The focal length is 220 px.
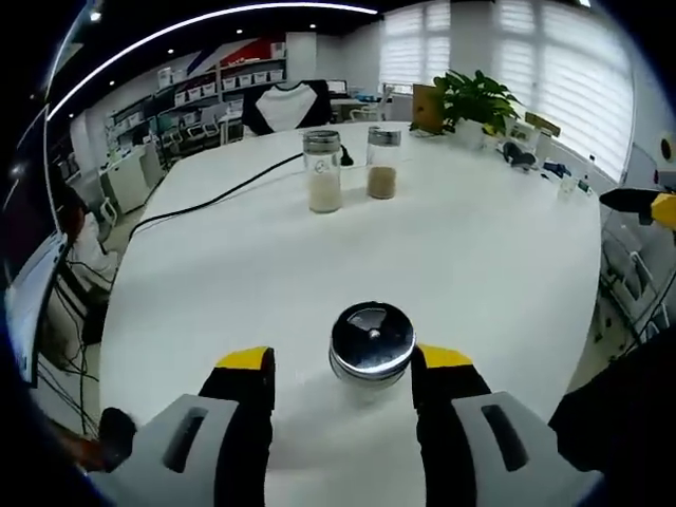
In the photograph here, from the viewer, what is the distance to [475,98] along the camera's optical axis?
1.976 feet

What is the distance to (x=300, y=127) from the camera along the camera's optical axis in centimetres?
96.7

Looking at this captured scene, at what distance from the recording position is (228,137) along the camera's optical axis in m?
3.215

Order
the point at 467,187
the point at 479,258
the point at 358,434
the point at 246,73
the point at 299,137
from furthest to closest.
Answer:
the point at 246,73
the point at 299,137
the point at 467,187
the point at 479,258
the point at 358,434

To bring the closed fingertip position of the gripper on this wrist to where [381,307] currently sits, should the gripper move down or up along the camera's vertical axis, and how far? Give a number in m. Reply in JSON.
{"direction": "up", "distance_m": 0.020}

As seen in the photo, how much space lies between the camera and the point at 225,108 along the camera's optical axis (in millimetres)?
2960

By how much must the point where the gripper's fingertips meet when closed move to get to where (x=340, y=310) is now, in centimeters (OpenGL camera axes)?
(-0.2, -0.8, -9.1)

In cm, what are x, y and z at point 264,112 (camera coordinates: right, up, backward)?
(-41.0, 70.5, -91.8)

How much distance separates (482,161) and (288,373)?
833 mm

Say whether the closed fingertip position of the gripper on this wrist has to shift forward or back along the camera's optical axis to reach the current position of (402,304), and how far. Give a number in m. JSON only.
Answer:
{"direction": "forward", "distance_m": 0.094}

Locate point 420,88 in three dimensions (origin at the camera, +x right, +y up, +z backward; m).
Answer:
(0.377, 0.811, -0.840)

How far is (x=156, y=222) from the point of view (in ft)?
1.138

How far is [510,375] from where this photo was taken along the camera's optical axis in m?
0.144

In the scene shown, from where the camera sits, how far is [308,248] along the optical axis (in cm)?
28.3

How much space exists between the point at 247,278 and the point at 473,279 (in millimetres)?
274

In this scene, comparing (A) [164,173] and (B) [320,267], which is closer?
(B) [320,267]

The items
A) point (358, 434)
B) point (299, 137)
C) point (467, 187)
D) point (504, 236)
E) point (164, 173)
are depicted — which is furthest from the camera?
point (164, 173)

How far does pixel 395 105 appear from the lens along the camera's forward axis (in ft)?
7.403

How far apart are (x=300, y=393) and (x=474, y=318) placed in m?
0.185

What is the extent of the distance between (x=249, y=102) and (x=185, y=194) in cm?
78.0

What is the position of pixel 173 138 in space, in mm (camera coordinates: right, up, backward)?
(-3227, 2111, -2838)

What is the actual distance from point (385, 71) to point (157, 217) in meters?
4.197

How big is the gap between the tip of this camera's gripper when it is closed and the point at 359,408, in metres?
0.076

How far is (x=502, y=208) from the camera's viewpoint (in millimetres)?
379

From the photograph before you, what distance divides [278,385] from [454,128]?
3.451ft

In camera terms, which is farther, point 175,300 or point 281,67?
point 281,67

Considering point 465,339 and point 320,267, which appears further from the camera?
point 320,267
